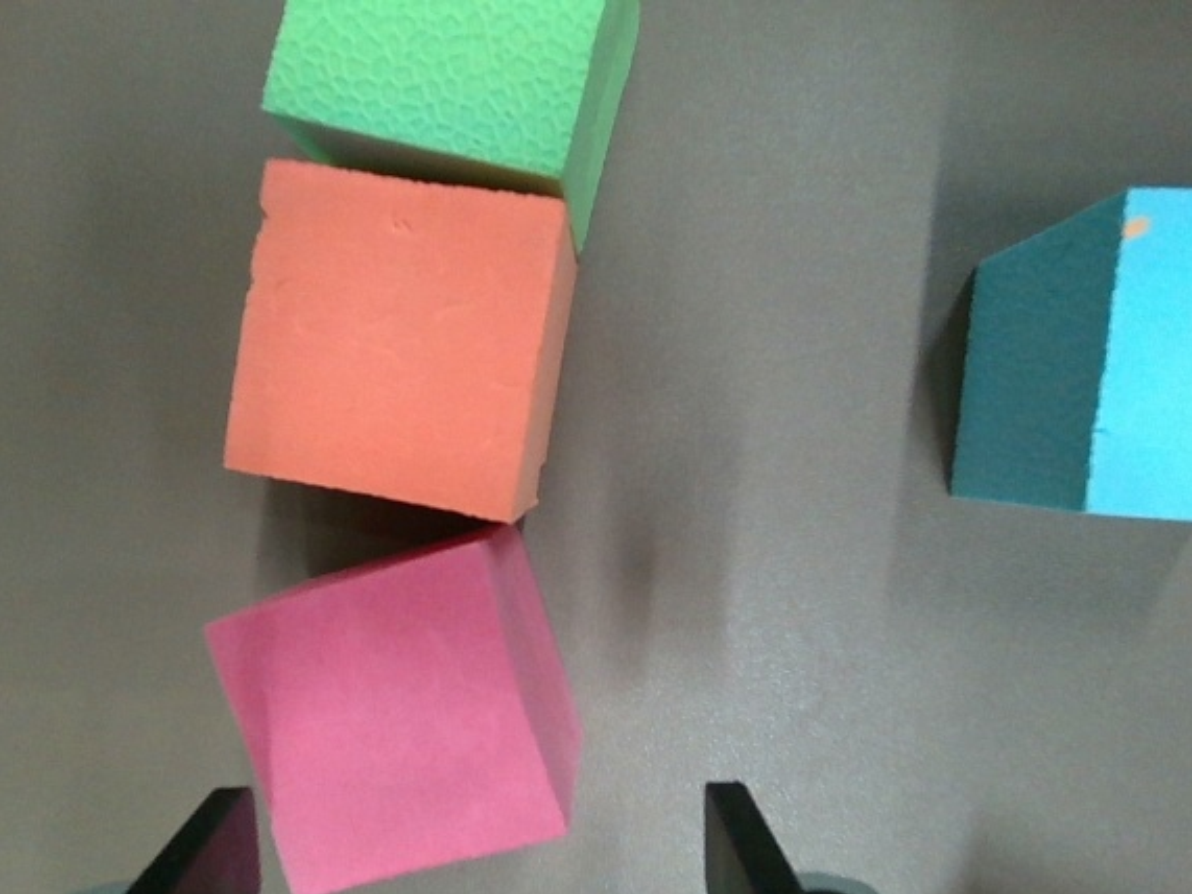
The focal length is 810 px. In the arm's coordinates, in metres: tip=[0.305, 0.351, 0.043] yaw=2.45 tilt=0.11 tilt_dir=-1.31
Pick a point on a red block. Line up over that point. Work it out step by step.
Red block: pixel (397, 711)
Going straight down, the gripper lands at: (481, 798)
Gap right in the picture ≈ -0.014 m
Gap up in the picture ≈ 0.021 m
Picture right, in the arm's axes = (cos(yaw), sin(yaw)) = (cos(2.45), sin(2.45)) = (-0.770, 0.638)
Picture up, in the arm's axes = (-sin(yaw), cos(yaw)) = (-0.638, -0.770)
Move = gap right × picture right + gap up × picture up = -0.014 × (-0.770, 0.638) + 0.021 × (-0.638, -0.770) = (-0.003, -0.025) m
Target = tip + move = (0.305, 0.351) + (-0.003, -0.025) = (0.302, 0.326) m
Distance to move = √((-0.003)² + (-0.025)²) = 0.025 m
Already lined up (within 0.02 m)? 0.025 ≥ 0.02, so no
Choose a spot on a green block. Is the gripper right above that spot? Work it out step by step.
Green block: pixel (447, 84)
Going straight down, the gripper lands at: (481, 798)
Gap right in the picture ≈ -0.003 m
Gap up in the picture ≈ 0.139 m
Picture right, in the arm's axes = (cos(yaw), sin(yaw)) = (cos(2.45), sin(2.45)) = (-0.770, 0.638)
Picture up, in the arm's axes = (-sin(yaw), cos(yaw)) = (-0.638, -0.770)
Move = gap right × picture right + gap up × picture up = -0.003 × (-0.770, 0.638) + 0.139 × (-0.638, -0.770) = (-0.086, -0.109) m
Target = tip + move = (0.305, 0.351) + (-0.086, -0.109) = (0.219, 0.242) m
Distance to move = √((-0.086)² + (-0.109)²) = 0.139 m
Lined up (within 0.02 m)? 0.139 ≥ 0.02, so no
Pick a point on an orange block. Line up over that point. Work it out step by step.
Orange block: pixel (397, 368)
Going straight down, the gripper lands at: (481, 798)
Gap right in the picture ≈ -0.014 m
Gap up in the picture ≈ 0.086 m
Picture right, in the arm's axes = (cos(yaw), sin(yaw)) = (cos(2.45), sin(2.45)) = (-0.770, 0.638)
Picture up, in the arm's axes = (-sin(yaw), cos(yaw)) = (-0.638, -0.770)
Move = gap right × picture right + gap up × picture up = -0.014 × (-0.770, 0.638) + 0.086 × (-0.638, -0.770) = (-0.044, -0.075) m
Target = tip + move = (0.305, 0.351) + (-0.044, -0.075) = (0.261, 0.276) m
Distance to move = √((-0.044)² + (-0.075)²) = 0.087 m
Already lined up (within 0.02 m)? 0.087 ≥ 0.02, so no
